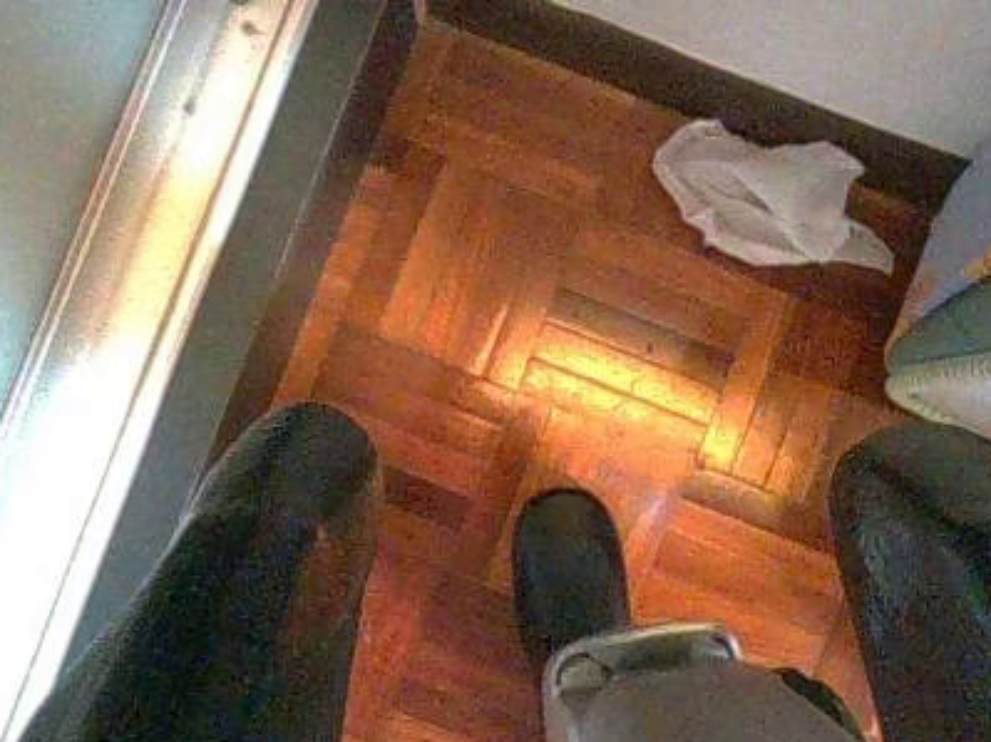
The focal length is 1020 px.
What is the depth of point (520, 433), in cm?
67.8
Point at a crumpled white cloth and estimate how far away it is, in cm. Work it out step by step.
Position in the image: (771, 197)
Opposite edges: (761, 265), (786, 144)
Size in pixels = sqrt((786 - 761)^2 + (265 - 144)^2) = 124 px
Physical size: about 8.1 cm
Distance = focal length * physical size / size in pixels = 1020 * 8.1 / 124 = 66.6 cm
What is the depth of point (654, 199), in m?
0.68
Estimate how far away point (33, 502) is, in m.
0.56
